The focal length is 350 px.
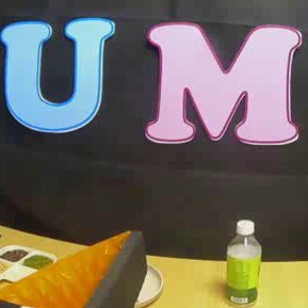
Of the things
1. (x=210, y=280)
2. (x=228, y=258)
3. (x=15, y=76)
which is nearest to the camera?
(x=228, y=258)

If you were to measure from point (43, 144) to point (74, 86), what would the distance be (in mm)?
196

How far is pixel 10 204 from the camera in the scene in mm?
987

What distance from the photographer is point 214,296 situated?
0.65 meters

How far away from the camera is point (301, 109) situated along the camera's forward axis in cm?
74.0

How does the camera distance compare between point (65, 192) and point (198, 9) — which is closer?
point (198, 9)

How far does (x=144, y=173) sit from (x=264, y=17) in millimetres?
510

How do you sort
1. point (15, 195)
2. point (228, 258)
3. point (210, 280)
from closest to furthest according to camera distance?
point (228, 258)
point (210, 280)
point (15, 195)

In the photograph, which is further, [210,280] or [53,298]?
[210,280]

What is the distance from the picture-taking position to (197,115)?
79.0cm

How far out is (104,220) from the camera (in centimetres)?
91.0

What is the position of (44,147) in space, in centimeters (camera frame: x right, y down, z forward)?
(-29.3, -1.0, 90.2)

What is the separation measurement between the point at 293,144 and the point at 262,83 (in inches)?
7.06

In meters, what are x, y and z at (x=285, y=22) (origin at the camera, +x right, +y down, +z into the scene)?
(0.294, -0.344, 0.699)

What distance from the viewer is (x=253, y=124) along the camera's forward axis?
0.77m

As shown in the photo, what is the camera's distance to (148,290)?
673 millimetres

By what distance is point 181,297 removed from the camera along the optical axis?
654 mm

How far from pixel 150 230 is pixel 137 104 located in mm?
368

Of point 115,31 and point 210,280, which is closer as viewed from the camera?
point 210,280

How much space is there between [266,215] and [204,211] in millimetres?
149

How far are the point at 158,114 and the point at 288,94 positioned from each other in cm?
30.5

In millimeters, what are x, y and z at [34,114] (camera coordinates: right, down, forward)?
(-318, -106, 883)

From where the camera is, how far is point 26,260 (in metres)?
0.76
